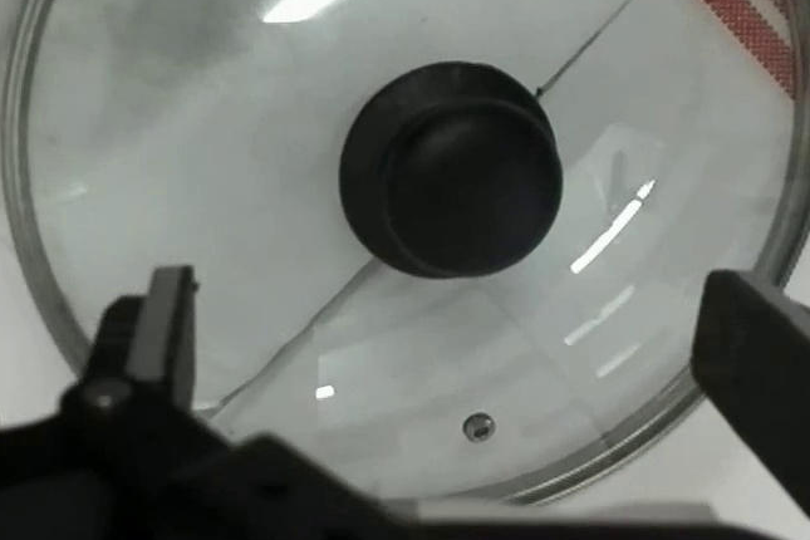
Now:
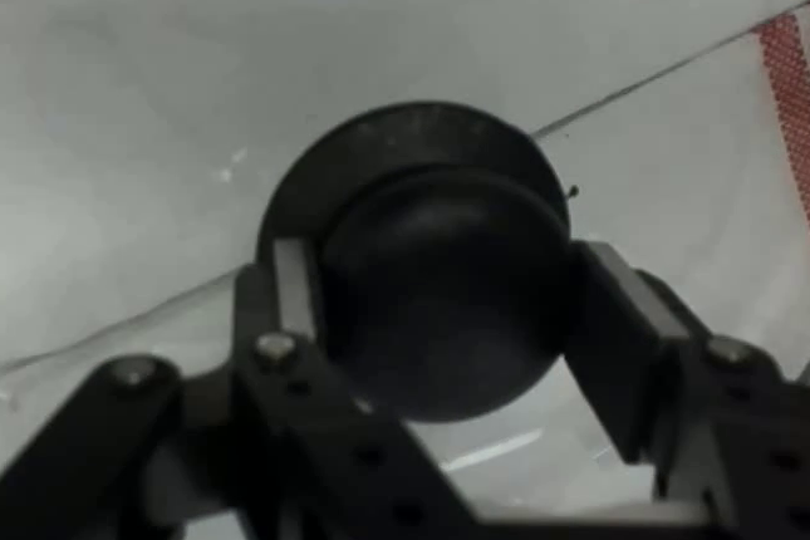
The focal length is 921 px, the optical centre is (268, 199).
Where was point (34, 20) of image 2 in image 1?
[156, 152]
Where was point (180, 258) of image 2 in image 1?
[313, 279]
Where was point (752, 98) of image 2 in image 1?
[687, 9]
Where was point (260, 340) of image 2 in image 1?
on the gripper
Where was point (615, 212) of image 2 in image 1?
[620, 130]
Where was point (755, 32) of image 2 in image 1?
out of view
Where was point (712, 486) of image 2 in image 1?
on the gripper
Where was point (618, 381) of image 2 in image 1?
on the gripper
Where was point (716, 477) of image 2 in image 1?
on the gripper
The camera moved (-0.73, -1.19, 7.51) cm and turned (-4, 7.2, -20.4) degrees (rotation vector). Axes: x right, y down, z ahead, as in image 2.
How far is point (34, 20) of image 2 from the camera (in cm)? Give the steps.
In image 1: (156, 152)
Lens distortion: small
With the camera's turn undone = (156, 152) rotated by (4, -7.2, 20.4) degrees = (73, 29)
Parallax in x = 73 − 34 = 39 px
Pixels from centre = 73 − 268 = -195 px
Depth = (focal length × move right − pixels from centre × move ahead) / parallax = (921 × (-0.73) − (-195) × 7.51) / 39 = (-672.33 − (-1464.45)) / 39 = 792.12 / 39 = 20.3 cm
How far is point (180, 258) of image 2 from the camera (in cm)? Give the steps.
In image 1: (313, 279)
Lens distortion: small
With the camera's turn undone = (313, 279) rotated by (4, -7.2, 20.4) degrees = (180, 206)
Parallax in y = 206 − 258 = -52 px
Pixels from centre = 206 − 199 = 7 px
Depth = (focal length × move down − pixels from centre × move ahead) / parallax = (921 × (-1.19) − 7 × 7.51) / (-52) = (-1095.99 − 52.57) / (-52) = -1148.56 / (-52) = 22.1 cm
